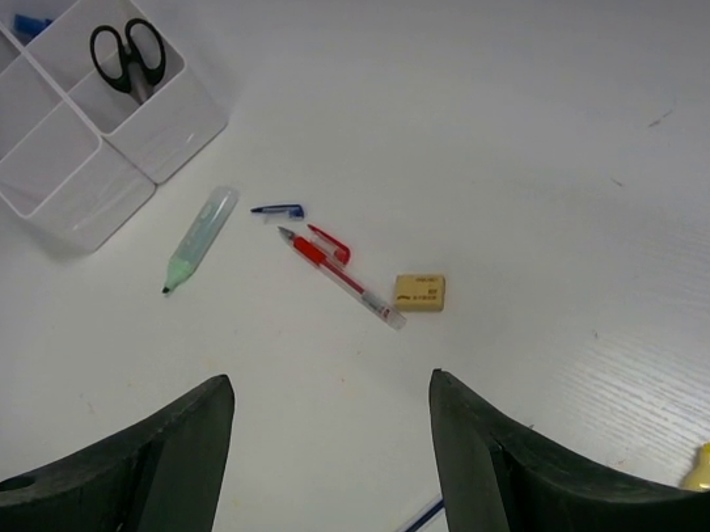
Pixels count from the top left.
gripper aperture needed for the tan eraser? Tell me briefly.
Best guess: 1.3 in.

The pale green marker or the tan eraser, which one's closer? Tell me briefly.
the tan eraser

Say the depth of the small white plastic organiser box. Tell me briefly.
Somewhere near 17.3 in.

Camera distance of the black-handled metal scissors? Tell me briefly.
Roughly 16.6 in from the viewpoint.

